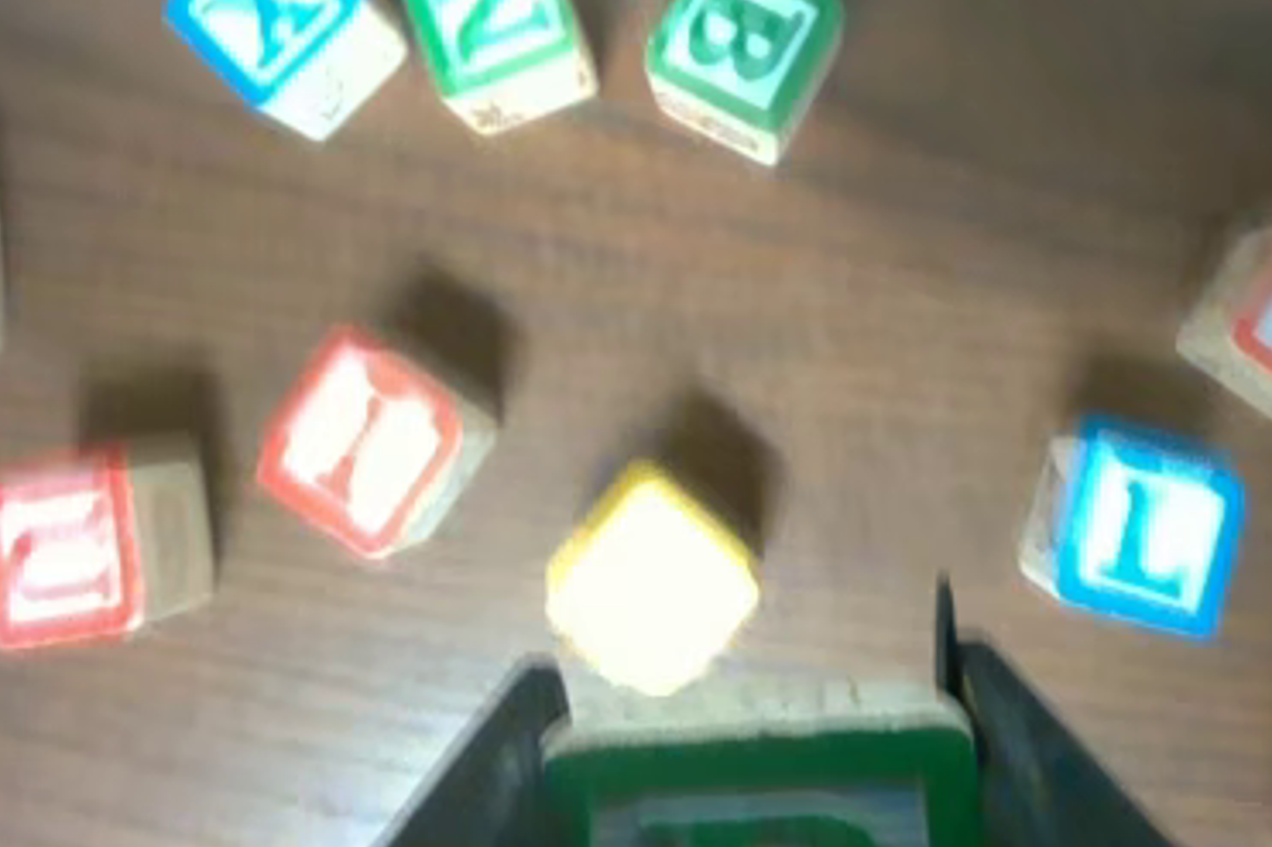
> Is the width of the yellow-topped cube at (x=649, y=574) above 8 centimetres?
no
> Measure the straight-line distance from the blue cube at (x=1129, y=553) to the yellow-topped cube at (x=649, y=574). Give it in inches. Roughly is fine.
3
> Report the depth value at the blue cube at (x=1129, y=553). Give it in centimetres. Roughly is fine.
20
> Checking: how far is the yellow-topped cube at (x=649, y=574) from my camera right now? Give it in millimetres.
208
